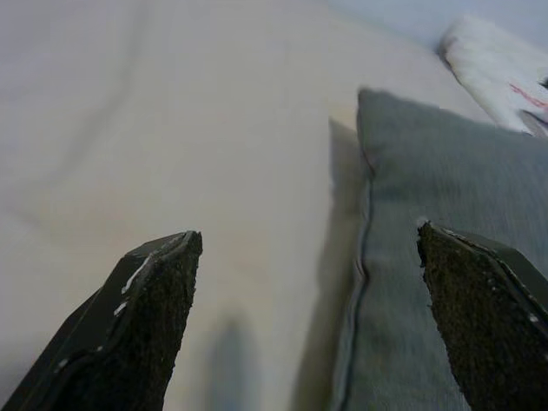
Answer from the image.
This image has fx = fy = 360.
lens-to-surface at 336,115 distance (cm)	40.0
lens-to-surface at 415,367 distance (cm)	15.8
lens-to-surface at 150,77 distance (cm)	31.8
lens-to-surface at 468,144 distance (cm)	26.7
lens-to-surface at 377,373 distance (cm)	16.8
